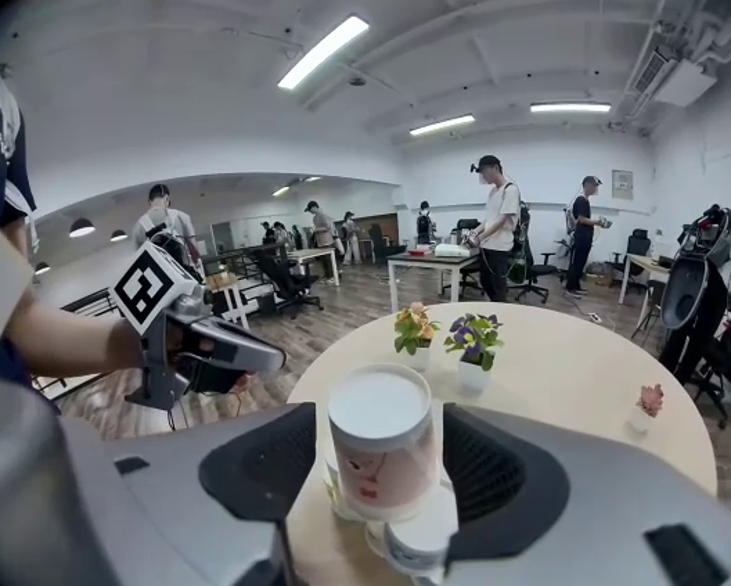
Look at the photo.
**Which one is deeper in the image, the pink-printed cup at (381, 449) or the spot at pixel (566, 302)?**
spot at pixel (566, 302)

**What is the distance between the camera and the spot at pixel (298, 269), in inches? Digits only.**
142.1

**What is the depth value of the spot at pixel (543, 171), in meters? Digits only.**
3.024

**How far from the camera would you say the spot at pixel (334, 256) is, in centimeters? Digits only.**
397.4

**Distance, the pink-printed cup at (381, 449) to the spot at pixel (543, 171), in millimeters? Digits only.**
5224

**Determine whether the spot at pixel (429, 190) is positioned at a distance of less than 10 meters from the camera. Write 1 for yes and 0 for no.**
1

